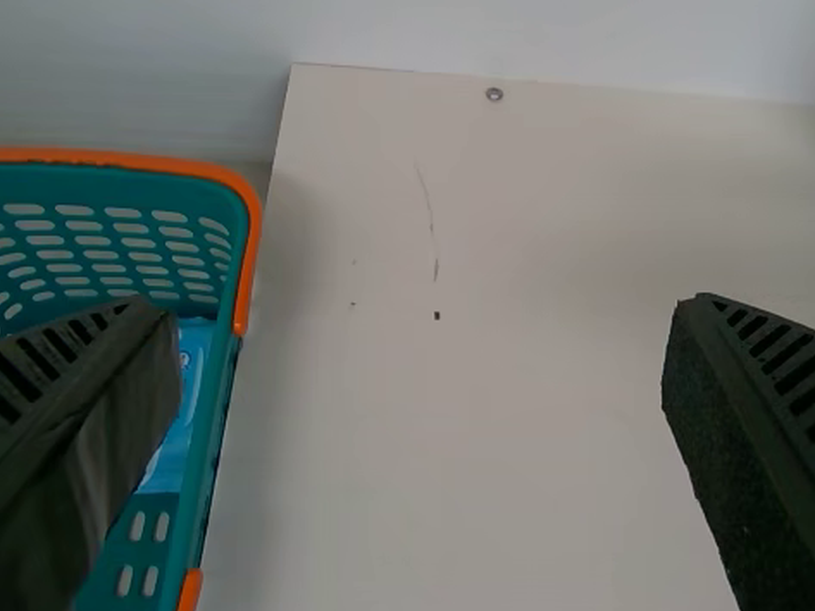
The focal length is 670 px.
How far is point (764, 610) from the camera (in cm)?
7.9
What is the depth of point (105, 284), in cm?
56.0
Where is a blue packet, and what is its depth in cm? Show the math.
Pixel: (167, 481)
Edges: (158, 490), (201, 318)
Apparent size = √((201 − 158)² + (490 − 318)²) = 177 px
True size ≈ 13.4 cm
Depth = focal length × true size / apparent size = 670 × 13.4 / 177 = 50.7 cm
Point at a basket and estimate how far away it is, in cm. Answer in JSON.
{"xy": [33, 238], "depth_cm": 50.2}
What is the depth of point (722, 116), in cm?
57.8
